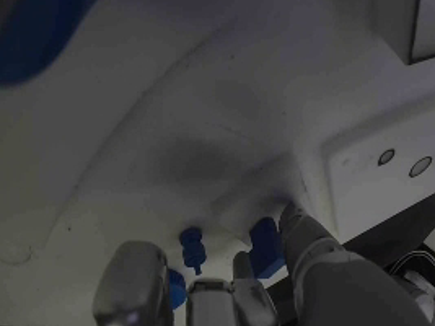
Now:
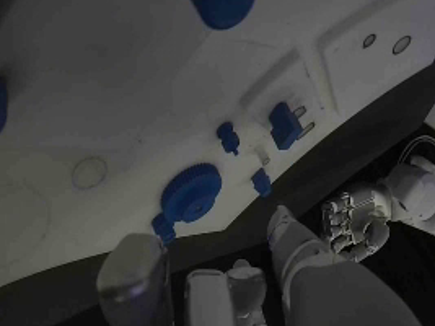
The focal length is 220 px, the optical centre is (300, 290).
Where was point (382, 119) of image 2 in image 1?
[383, 242]
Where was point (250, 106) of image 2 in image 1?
[225, 213]
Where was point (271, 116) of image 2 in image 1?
[251, 232]
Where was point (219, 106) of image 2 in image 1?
[187, 206]
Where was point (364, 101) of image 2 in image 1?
[368, 224]
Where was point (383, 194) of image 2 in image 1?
hidden
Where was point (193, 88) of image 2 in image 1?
[141, 177]
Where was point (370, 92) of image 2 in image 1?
[377, 215]
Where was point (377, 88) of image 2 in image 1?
[384, 212]
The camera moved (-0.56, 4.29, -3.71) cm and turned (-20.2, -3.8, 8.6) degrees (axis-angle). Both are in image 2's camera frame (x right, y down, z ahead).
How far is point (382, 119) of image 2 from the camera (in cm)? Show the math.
Same point in image 1: (383, 242)
Lens distortion: too large to triangulate
Depth by eye ≈ 32.5 cm
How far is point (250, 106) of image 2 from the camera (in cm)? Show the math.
Same point in image 1: (225, 213)
Lens distortion: too large to triangulate
Depth by eye ≈ 13.5 cm
